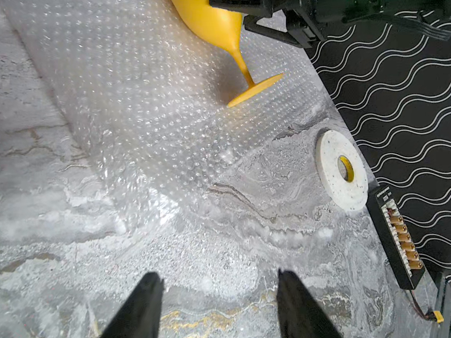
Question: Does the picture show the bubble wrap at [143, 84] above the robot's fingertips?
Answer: Yes.

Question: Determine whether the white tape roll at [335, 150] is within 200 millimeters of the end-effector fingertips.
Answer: No

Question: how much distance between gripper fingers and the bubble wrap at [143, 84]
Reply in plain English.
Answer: Roughly 227 millimeters.

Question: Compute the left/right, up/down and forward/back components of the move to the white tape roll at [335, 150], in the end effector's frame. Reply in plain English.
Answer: Go 183 millimeters to the right, 131 millimeters down and 327 millimeters forward.

